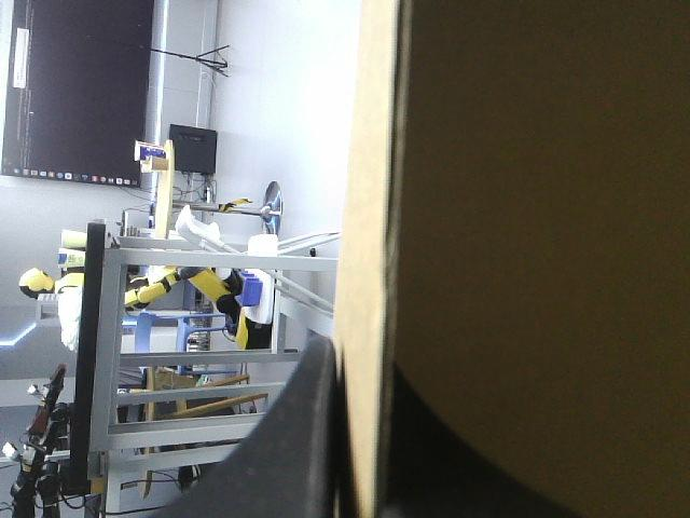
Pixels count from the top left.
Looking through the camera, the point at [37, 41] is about 16 feet away.
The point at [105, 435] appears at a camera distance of 6 feet.
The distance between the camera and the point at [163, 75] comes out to 18 feet.
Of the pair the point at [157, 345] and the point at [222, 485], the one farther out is the point at [157, 345].
